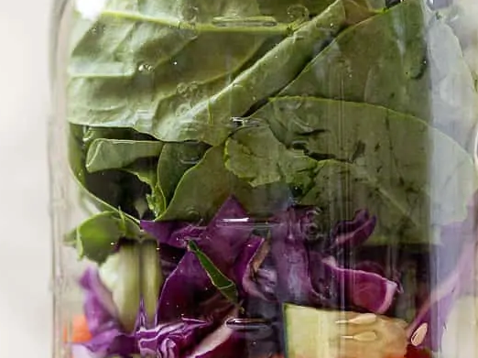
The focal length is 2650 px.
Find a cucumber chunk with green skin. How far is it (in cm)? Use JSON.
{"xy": [340, 337], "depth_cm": 54.1}
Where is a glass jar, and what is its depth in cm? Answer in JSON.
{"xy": [283, 207], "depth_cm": 54.2}
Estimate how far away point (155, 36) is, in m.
0.55
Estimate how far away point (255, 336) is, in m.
0.54
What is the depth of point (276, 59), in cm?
53.9
